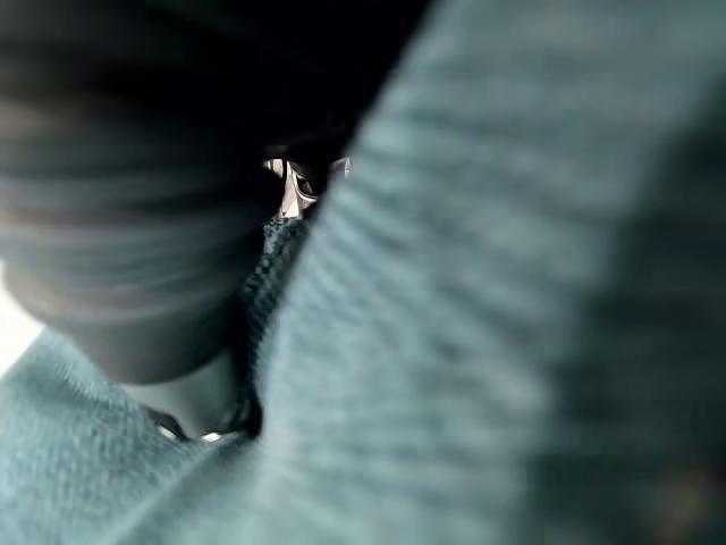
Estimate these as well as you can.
Query: Checking: how far is the spot at pixel [108, 41] from my camera right now? Tell me briefly.
Result: I'd say 3.9 cm.
Query: Checking: how far is the spot at pixel [365, 344] from my camera right now? Tell me briefly.
Result: I'd say 6.2 cm.
Query: Checking: how far is the spot at pixel [176, 148] from my camera right now? Tell me briefly.
Result: I'd say 6.1 cm.
Query: Checking: how far is the spot at pixel [26, 282] from my camera right now? Tell me briefly.
Result: I'd say 6.6 cm.
Query: Checking: how far is the spot at pixel [172, 245] from my camera right now? Tell me briefly.
Result: I'd say 7.7 cm.
